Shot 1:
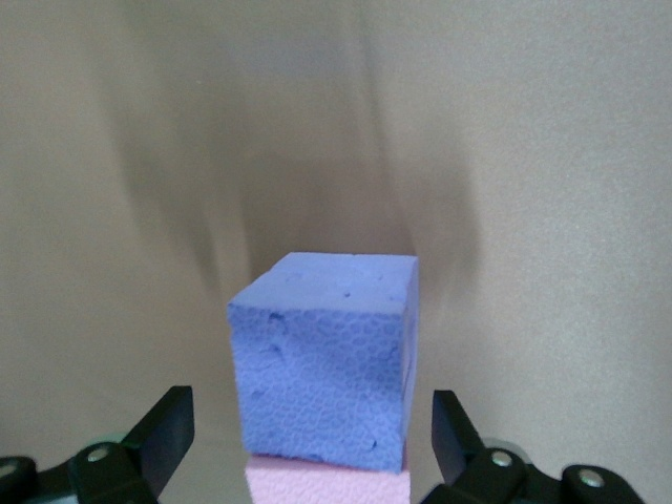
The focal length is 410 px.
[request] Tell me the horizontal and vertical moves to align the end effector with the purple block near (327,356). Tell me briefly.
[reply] Move 1 centimetre to the right and 3 centimetres up.
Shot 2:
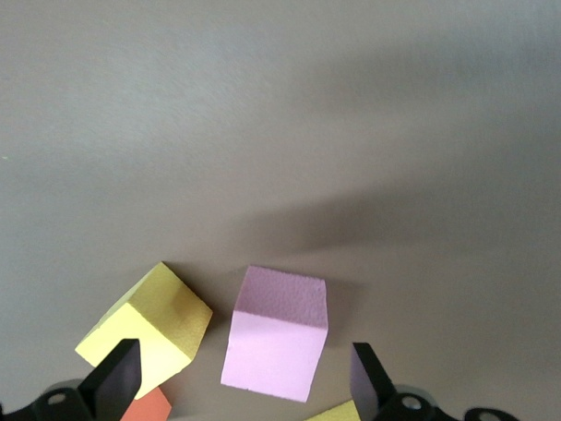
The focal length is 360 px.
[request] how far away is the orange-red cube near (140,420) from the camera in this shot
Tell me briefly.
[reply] I'd say 30 centimetres.
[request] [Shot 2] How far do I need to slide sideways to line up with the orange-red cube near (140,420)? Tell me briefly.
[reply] For the orange-red cube near (140,420): 10 centimetres to the left.
